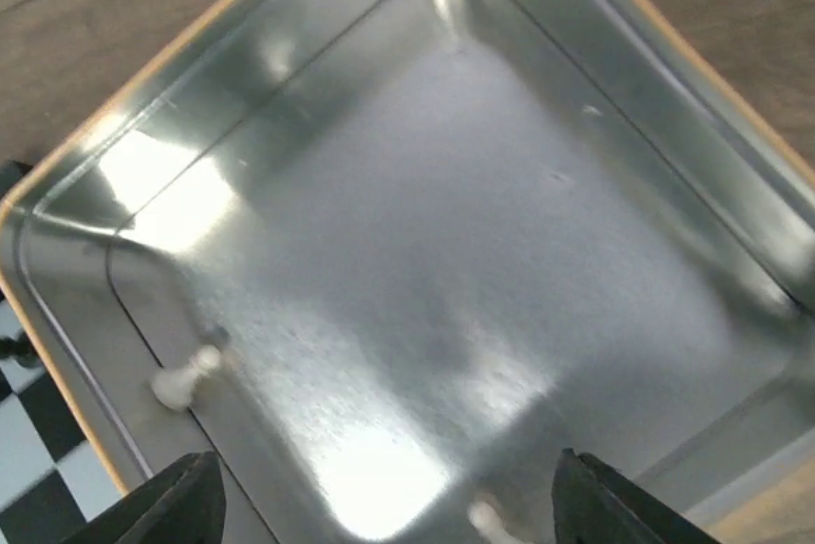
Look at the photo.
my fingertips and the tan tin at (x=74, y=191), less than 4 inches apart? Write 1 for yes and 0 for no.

0

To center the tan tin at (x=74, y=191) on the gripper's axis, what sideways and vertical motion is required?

left by 3.9 inches, then up by 1.1 inches

